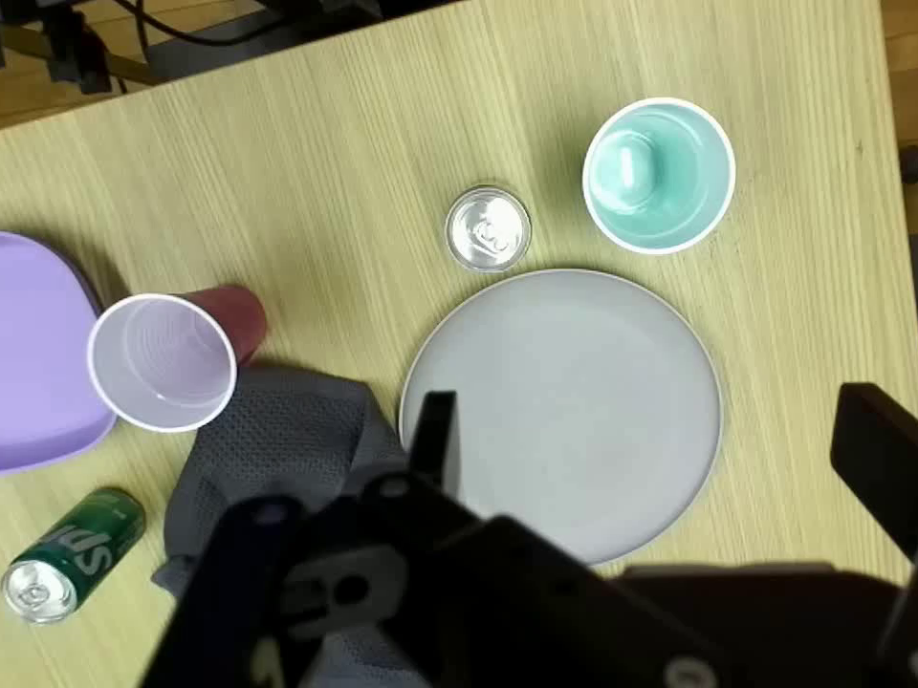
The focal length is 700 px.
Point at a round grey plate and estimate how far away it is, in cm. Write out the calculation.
Position in the image: (578, 411)
Opposite edges: (427, 339), (711, 468)
Size in the image = sqrt((711 - 427)^2 + (468 - 339)^2) = 312 px
True size ≈ 26.5 cm
Distance from the camera = focal length * true size / size in the image = 700 * 26.5 / 312 = 59.5 cm
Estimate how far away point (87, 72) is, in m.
0.528
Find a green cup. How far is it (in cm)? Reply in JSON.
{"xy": [659, 177], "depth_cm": 53.8}
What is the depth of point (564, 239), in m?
0.554
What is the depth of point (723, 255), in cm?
56.0
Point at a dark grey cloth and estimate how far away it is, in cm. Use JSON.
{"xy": [280, 440], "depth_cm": 55.0}
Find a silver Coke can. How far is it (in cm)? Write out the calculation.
Position in the image: (487, 230)
Opposite edges: (445, 229), (531, 229)
Size in the image = 531 - 445 = 86 px
True size ≈ 5.5 cm
Distance from the camera = focal length * true size / size in the image = 700 * 5.5 / 86 = 44.8 cm
